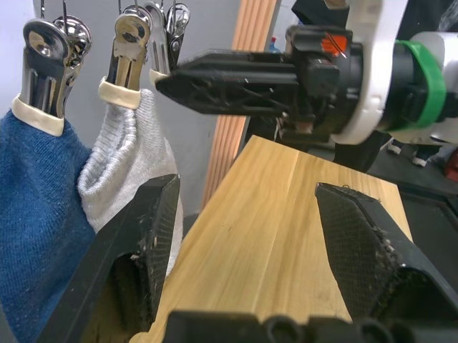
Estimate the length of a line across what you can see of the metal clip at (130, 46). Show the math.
Physical size: about 1.4 cm
Edge pixels: (113, 43), (146, 49)
Size in pixels = sqrt((146 - 113)^2 + (49 - 43)^2) = 34 px
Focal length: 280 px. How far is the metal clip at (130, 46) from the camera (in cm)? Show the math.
Distance = focal length * physical size / size in pixels = 280 * 1.4 / 34 = 11.5 cm
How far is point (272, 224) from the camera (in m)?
0.358
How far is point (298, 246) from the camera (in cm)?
33.6
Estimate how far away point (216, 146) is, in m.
0.489
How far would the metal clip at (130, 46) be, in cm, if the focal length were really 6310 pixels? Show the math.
Distance = focal length * physical size / size in pixels = 6310 * 1.4 / 34 = 259.8 cm
